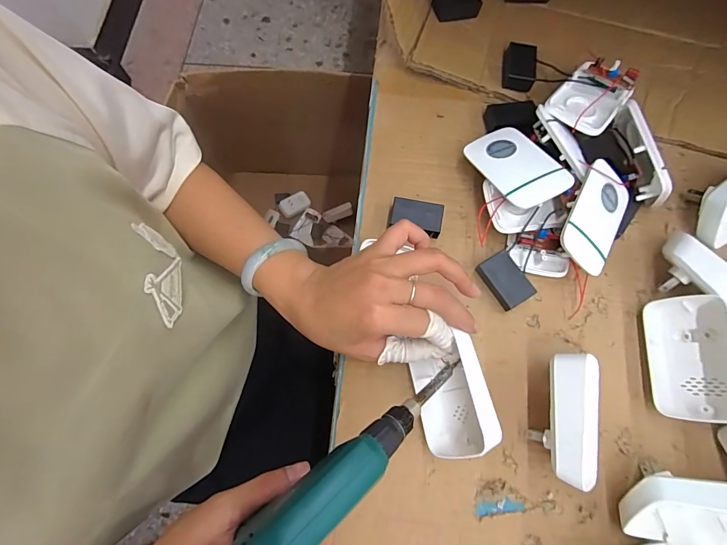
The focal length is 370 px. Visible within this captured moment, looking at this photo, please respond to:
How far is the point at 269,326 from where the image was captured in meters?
0.495

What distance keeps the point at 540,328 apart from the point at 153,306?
30.8 centimetres

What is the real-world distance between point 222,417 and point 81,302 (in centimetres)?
22.8

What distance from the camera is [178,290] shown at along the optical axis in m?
0.245

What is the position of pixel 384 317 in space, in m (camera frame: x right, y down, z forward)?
(0.014, 0.030, 0.251)

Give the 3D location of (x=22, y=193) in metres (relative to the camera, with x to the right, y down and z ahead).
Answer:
(-0.154, -0.036, 0.169)

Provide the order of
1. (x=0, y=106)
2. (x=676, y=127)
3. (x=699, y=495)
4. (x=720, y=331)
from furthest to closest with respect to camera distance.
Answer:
1. (x=676, y=127)
2. (x=720, y=331)
3. (x=699, y=495)
4. (x=0, y=106)

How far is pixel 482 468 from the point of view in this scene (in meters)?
0.306

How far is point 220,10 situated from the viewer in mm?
1446

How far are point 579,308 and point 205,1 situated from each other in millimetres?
1771

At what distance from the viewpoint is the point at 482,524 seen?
29.4 centimetres

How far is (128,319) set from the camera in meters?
0.212

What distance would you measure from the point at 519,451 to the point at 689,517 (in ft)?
0.408

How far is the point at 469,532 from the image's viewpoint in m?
0.293

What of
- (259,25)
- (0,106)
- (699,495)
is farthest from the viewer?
(259,25)

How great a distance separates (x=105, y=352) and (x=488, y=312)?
0.949ft

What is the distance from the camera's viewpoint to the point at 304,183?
4.032ft

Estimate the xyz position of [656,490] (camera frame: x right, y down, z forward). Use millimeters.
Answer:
(205, 152, 261)

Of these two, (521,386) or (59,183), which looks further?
(521,386)

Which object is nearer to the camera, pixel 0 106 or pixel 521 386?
pixel 0 106

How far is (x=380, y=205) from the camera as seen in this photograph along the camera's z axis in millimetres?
370

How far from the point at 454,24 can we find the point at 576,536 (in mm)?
507

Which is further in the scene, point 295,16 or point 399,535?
point 295,16
